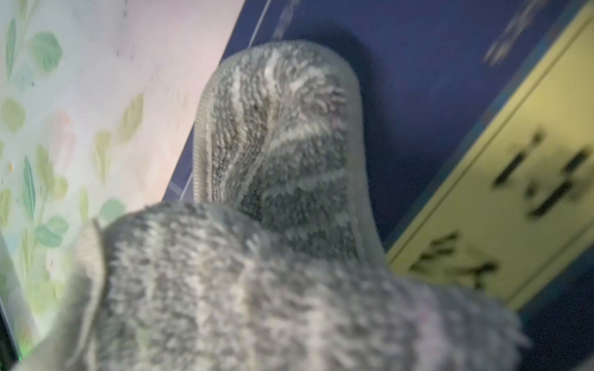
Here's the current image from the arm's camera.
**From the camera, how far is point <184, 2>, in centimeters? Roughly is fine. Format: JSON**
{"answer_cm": 13}

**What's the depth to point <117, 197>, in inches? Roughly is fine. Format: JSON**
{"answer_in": 6}

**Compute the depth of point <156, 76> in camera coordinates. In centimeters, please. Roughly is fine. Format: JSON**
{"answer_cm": 13}

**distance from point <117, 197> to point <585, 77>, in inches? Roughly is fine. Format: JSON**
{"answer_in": 8}

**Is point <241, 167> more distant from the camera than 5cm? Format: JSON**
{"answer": true}

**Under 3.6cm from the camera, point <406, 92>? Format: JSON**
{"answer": false}

